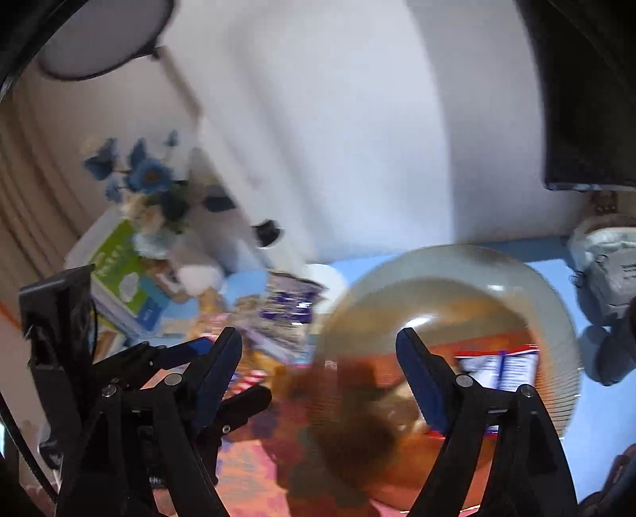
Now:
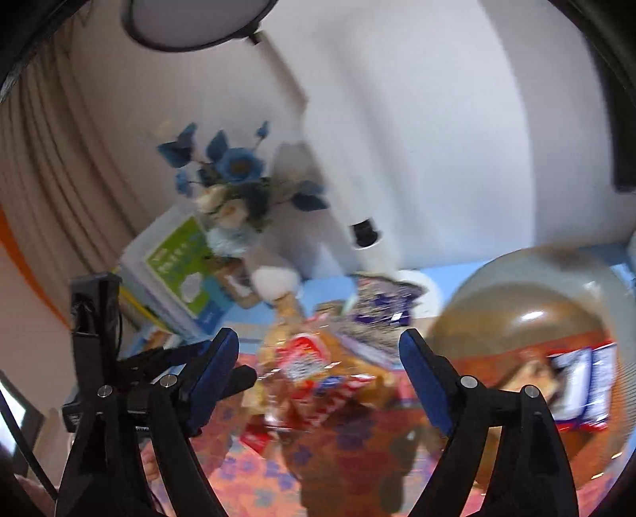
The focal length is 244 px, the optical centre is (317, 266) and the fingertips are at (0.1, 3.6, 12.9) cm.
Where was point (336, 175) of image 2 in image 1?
[229, 182]
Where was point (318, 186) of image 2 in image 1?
[222, 190]
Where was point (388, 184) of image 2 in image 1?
[291, 182]
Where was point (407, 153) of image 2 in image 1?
[308, 151]
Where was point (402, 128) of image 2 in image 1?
[302, 126]
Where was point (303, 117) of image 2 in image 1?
[198, 128]
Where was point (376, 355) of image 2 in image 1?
[278, 349]
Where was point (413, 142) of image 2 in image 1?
[314, 139]
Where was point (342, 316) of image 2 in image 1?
[253, 311]
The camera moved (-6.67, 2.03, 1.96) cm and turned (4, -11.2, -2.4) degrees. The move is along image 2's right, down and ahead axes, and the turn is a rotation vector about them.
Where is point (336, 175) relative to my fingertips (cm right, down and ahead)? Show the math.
Same point in image 1: (229, 182)
Lens distortion: too large to triangulate
Depth by eye ≈ 27.0 cm
Right of the camera ≈ 2.2 cm
Down from the camera ≈ -10.5 cm
From the fingertips = (right, down, depth) - fingertips = (2.2, -10.5, 27.0) - (0.1, 3.6, 12.9) = (2.1, -14.1, 14.1) cm
Between the fingers? no
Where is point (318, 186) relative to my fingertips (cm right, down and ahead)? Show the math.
Same point in image 1: (222, 190)
Lens distortion: too large to triangulate
Depth by eye ≈ 33.5 cm
Right of the camera ≈ 0.3 cm
Down from the camera ≈ -11.3 cm
From the fingertips = (right, down, depth) - fingertips = (0.3, -11.3, 33.5) - (0.1, 3.6, 12.9) = (0.2, -14.9, 20.6) cm
Between the fingers? no
